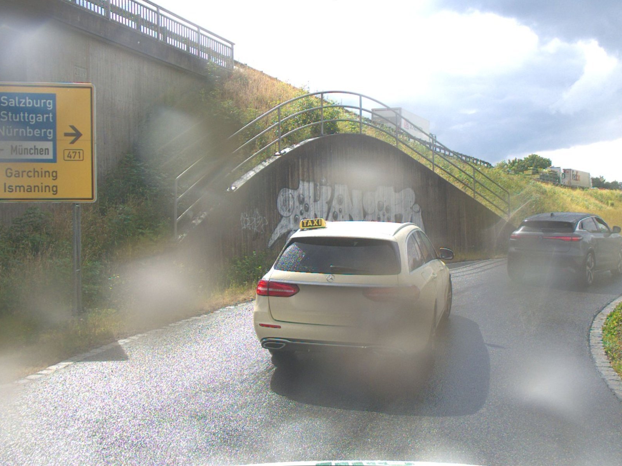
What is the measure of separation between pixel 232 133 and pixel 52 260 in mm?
6514

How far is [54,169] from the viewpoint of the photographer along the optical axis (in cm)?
1000

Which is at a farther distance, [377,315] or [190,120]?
[190,120]

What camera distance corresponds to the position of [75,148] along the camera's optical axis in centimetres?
1004

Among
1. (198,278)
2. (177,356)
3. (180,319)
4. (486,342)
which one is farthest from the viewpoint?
(198,278)

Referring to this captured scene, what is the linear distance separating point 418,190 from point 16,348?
1503 centimetres

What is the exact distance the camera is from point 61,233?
14.4 m

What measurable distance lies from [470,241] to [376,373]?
1748 centimetres

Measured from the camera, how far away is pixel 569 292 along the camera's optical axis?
12293 mm

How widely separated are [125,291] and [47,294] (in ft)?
4.42

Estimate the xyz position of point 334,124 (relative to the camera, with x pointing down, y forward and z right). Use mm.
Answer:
(-3107, 18852, 718)

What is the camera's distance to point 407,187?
2049cm

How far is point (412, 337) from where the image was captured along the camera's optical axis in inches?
226

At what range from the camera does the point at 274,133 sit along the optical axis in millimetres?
17847

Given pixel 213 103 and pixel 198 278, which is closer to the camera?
pixel 198 278

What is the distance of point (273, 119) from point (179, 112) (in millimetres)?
2851

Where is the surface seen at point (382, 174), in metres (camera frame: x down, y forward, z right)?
(-1.75, 19.64, 2.26)

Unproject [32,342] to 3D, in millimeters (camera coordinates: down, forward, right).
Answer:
(1355, 8284, -3607)

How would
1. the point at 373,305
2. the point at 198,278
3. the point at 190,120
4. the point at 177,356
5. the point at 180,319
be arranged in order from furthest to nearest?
1. the point at 190,120
2. the point at 198,278
3. the point at 180,319
4. the point at 177,356
5. the point at 373,305

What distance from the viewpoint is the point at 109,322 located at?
382 inches

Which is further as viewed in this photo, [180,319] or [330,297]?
[180,319]

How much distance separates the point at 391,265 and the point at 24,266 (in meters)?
8.99

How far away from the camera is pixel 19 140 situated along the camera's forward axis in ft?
32.6
